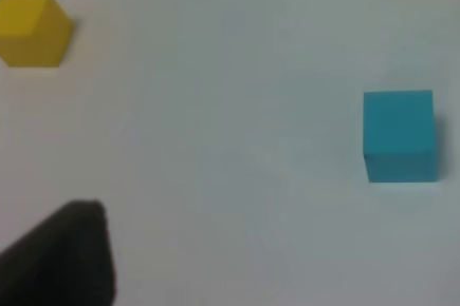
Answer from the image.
The z-distance from the camera to the sky-blue cube at [399, 127] is 14 inches.
The yellow block at [28, 29] appears at a camera distance of 17 inches.
Straight-line distance, the sky-blue cube at [399, 127] to the yellow block at [28, 29]: 10 inches.
